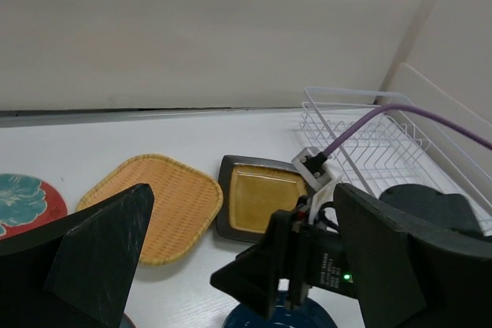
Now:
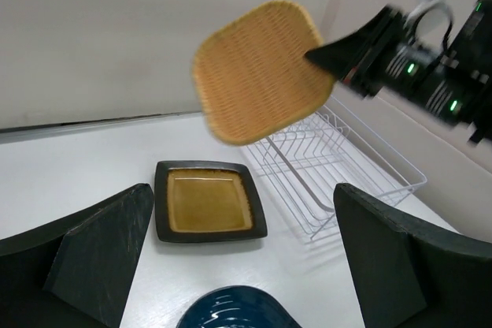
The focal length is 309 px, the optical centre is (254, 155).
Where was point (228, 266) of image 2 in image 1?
hidden
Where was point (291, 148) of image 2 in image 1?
[362, 156]
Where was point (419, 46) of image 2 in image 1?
moved
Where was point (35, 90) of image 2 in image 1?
[122, 76]
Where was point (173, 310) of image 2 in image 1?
[224, 306]
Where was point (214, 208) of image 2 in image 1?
[275, 209]
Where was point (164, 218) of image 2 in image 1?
[226, 213]
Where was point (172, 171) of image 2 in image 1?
[236, 166]
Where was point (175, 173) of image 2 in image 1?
[240, 168]
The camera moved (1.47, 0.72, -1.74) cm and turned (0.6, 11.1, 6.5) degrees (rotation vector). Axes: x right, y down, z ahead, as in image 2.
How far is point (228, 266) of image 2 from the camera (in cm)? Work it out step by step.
Same point in image 1: hidden, so can't triangulate
Depth by eye ≈ 50.5 cm
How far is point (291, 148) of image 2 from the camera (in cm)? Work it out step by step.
Same point in image 1: (362, 156)
Lens distortion: small
Without the rotation = (362, 156) rotated by (-0.6, -11.1, -6.5) degrees = (298, 151)
Disparity in x = 298 − 291 = 7 px, too small to triangulate
Depth by eye ≈ 82.5 cm
